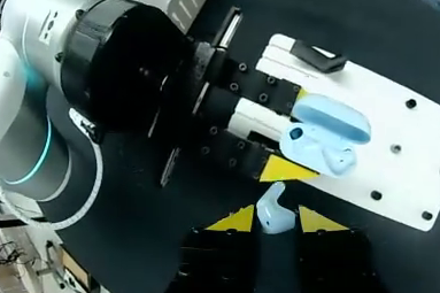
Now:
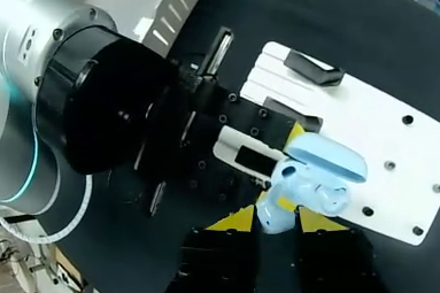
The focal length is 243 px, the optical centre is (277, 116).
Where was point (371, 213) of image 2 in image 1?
[379, 196]
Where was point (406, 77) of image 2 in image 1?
[407, 64]
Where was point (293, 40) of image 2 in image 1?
[298, 32]
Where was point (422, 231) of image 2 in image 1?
[431, 216]
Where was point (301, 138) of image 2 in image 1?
[307, 98]
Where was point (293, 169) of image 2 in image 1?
[300, 130]
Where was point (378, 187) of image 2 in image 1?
[385, 170]
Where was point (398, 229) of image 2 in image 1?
[406, 214]
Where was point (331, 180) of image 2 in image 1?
[337, 142]
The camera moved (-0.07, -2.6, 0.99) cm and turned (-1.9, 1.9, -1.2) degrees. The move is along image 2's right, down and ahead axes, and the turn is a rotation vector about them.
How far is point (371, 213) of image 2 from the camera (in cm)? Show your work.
Same point in image 1: (379, 196)
Lens distortion: too large to triangulate
Depth ≈ 25.5 cm
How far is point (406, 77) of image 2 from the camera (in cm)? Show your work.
Same point in image 1: (407, 64)
Lens distortion: too large to triangulate
Depth ≈ 28.7 cm
